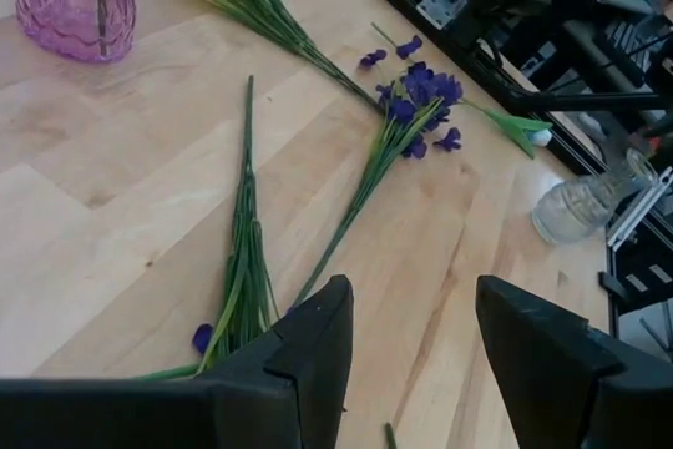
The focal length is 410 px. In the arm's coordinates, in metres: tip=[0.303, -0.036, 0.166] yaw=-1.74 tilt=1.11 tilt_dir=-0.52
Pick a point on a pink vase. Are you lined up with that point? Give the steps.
Pink vase: at (82, 29)
Where the gripper would land if it went straight down: (222, 418)
Offset right in the image: about -0.153 m
Offset up in the image: about 0.216 m
Image right, in the arm's axes = (cos(yaw), sin(yaw)) = (cos(-1.74), sin(-1.74)) = (-0.168, -0.986)
Image up, in the arm's axes = (-sin(yaw), cos(yaw)) = (0.986, -0.168)
Move = offset right * image right + offset up * image up = -0.153 * (-0.168, -0.986) + 0.216 * (0.986, -0.168) = (0.239, 0.115) m
New position = tip + move = (0.303, -0.036) + (0.239, 0.115) = (0.542, 0.079) m
Length of the move = sqrt(0.239^2 + 0.115^2) = 0.265 m
Lined up (within 0.02 m)? 0.265 >= 0.02, so no
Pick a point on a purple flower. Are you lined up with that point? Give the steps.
Purple flower: at (449, 142)
Where the gripper would land if it went straight down: (222, 418)
Offset right in the image: about 0.187 m
Offset up in the image: about 0.319 m
Image right, in the arm's axes = (cos(yaw), sin(yaw)) = (cos(-1.74), sin(-1.74)) = (-0.168, -0.986)
Image up, in the arm's axes = (-sin(yaw), cos(yaw)) = (0.986, -0.168)
Move = offset right * image right + offset up * image up = 0.187 * (-0.168, -0.986) + 0.319 * (0.986, -0.168) = (0.283, -0.238) m
New position = tip + move = (0.303, -0.036) + (0.283, -0.238) = (0.586, -0.274) m
Length of the move = sqrt(0.283^2 + (-0.238)^2) = 0.370 m
Lined up (within 0.02 m)? 0.370 >= 0.02, so no
